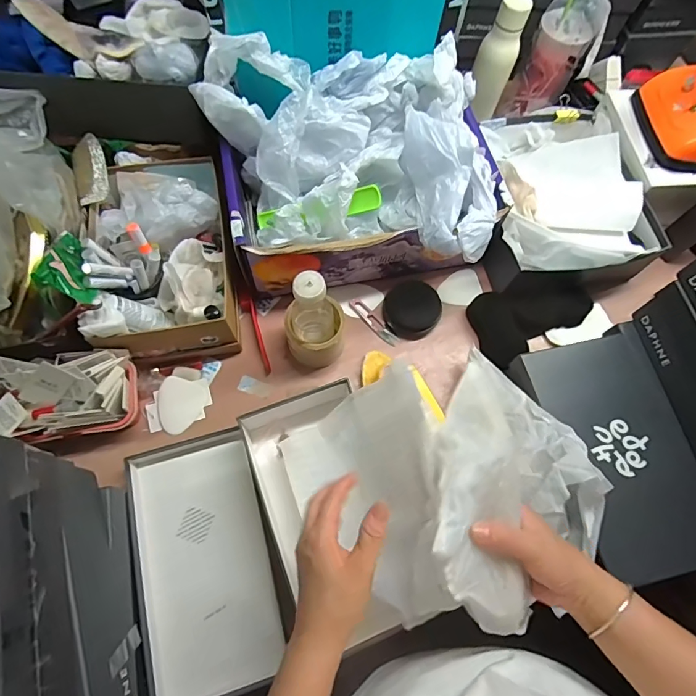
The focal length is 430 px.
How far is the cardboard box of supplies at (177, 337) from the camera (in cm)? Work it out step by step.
Opposite edges: (162, 164), (162, 365)
True size ≈ 30.4 cm
Size in pixels = 365 - 164 = 201 px
Depth = focal length · true size / size in pixels = 430 · 30.4 / 201 = 65.0 cm
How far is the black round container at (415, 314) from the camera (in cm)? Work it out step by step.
Opposite edges: (412, 279), (412, 340)
True size ≈ 9.9 cm
Size in pixels = 340 - 279 = 61 px
Depth = focal length · true size / size in pixels = 430 · 9.9 / 61 = 69.8 cm
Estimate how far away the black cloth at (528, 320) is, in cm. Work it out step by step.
Opposite edges: (478, 347), (582, 284)
True size ≈ 19.4 cm
Size in pixels = √((582 - 478)² + (347 - 284)²) = 122 px
Depth = focal length · true size / size in pixels = 430 · 19.4 / 122 = 68.4 cm
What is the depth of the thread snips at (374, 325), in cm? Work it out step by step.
Opposite edges: (351, 300), (396, 345)
True size ≈ 10.4 cm
Size in pixels = √((396 - 351)² + (345 - 300)²) = 64 px
Depth = focal length · true size / size in pixels = 430 · 10.4 / 64 = 69.9 cm
